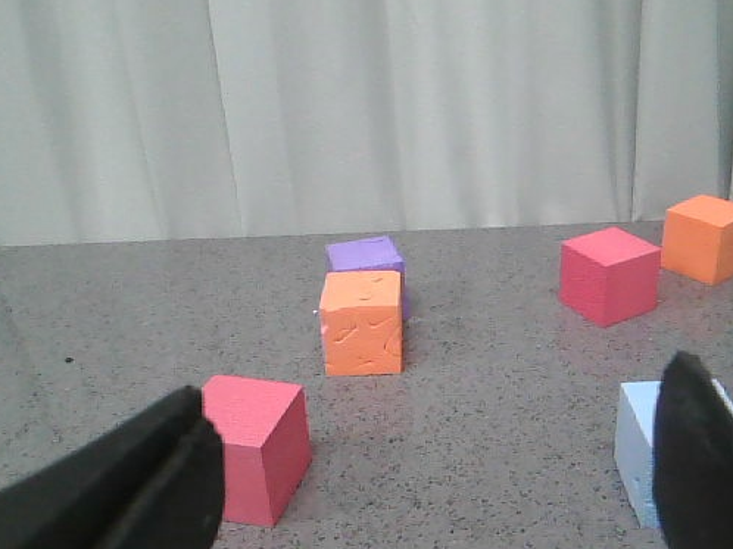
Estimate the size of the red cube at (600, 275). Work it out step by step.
Actual size ≈ 8.2 cm
Edges: (562, 274), (657, 278)
Apparent size = √((657 - 562)² + (278 - 274)²) = 95 px
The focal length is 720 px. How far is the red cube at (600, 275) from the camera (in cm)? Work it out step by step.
Depth = focal length · actual size / apparent size = 720 · 8.2 / 95 = 62.1 cm
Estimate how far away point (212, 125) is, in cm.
77.6
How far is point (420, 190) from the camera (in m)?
0.818
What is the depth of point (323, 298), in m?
0.554
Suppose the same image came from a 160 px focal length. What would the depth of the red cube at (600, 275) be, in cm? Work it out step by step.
Depth = focal length · actual size / apparent size = 160 · 8.2 / 95 = 13.8 cm
